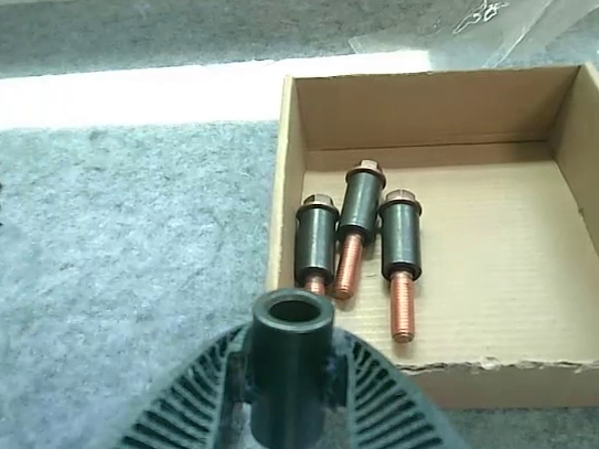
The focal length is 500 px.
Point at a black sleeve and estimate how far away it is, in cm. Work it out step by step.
Location: (288, 404)
Opposite edges: (243, 368), (327, 372)
Size in pixels = √((327 - 243)² + (372 - 368)²) = 84 px
Physical size ≈ 1.9 cm
Distance = focal length × physical size / size in pixels = 500 × 1.9 / 84 = 11.3 cm
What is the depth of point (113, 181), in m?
0.284
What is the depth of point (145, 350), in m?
0.219
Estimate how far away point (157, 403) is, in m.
0.093
